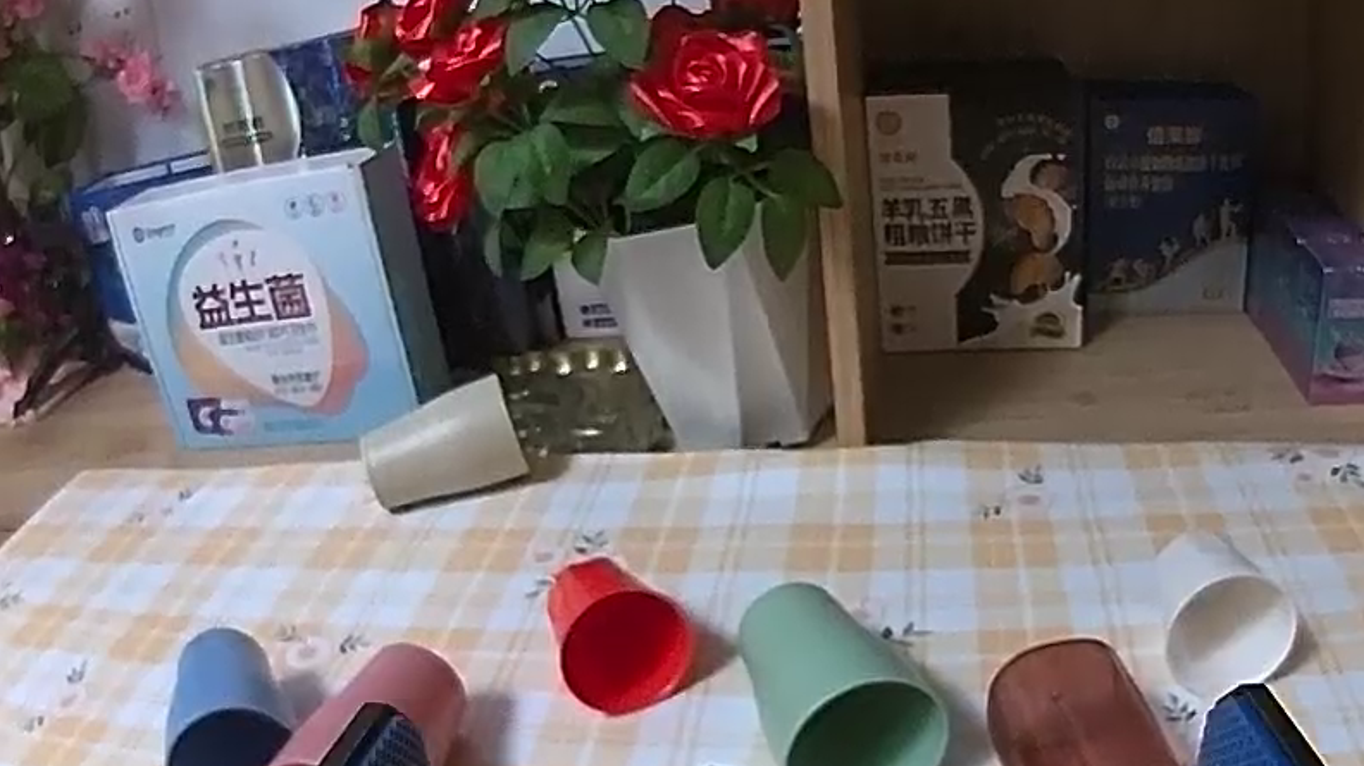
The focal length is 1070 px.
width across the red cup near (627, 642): 6 centimetres.
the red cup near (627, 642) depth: 52 centimetres.
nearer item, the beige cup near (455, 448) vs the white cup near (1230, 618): The white cup.
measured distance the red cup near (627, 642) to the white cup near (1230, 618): 30 centimetres.
